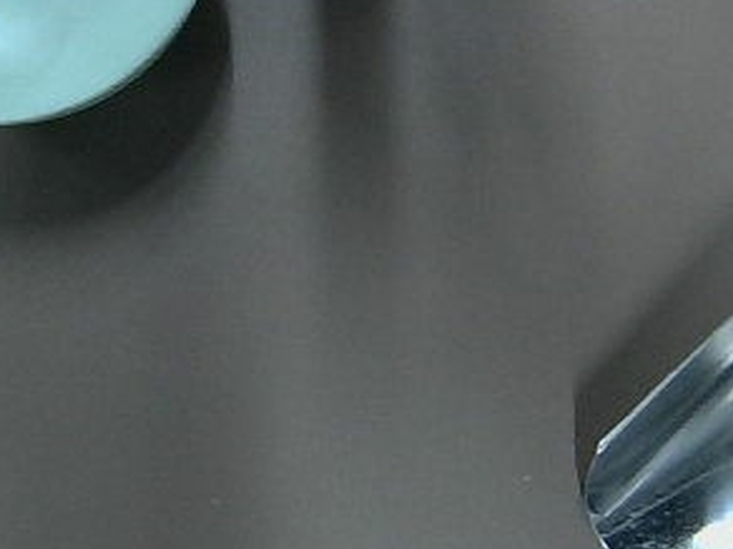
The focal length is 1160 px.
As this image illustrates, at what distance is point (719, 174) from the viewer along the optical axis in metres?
0.380

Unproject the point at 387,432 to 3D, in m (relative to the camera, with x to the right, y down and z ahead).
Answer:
(0.006, 0.050, 0.371)

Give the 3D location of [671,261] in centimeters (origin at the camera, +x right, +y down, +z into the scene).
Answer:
(9.4, -0.4, 37.8)

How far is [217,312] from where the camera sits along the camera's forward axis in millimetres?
372

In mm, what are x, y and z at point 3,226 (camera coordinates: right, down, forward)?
(-119, -16, 371)

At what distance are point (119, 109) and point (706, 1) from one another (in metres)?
0.190

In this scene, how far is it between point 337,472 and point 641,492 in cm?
9.1

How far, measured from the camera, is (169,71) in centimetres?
37.7

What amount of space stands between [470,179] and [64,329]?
140mm

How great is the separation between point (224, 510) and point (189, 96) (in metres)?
0.135

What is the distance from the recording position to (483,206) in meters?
0.377

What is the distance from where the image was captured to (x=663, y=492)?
0.359m

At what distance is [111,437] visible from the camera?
36.8cm

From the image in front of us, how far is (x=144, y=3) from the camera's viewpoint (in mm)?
365

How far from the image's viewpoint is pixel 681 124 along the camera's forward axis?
38.1cm

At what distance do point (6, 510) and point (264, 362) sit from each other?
0.097 meters

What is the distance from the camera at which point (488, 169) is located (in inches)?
14.88

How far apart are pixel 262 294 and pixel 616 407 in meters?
0.116
